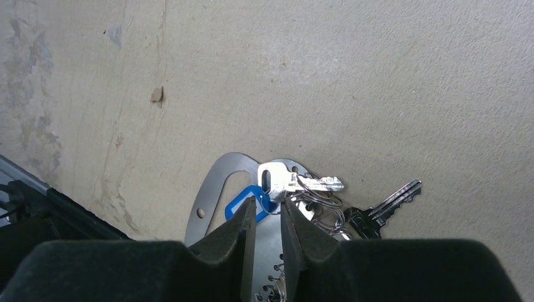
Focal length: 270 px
Q1. Seen from the camera, would moving rightward make the gripper's sideways miss of the black-headed key at (368, 219) worse?
A1. No

Q2. If the black-headed key at (368, 219) and the silver key at (281, 184) traded places in a tray, with the black-headed key at (368, 219) moving to where the silver key at (281, 184) is, which way in the image would the black-headed key at (368, 219) move, right or left?
A2. Left

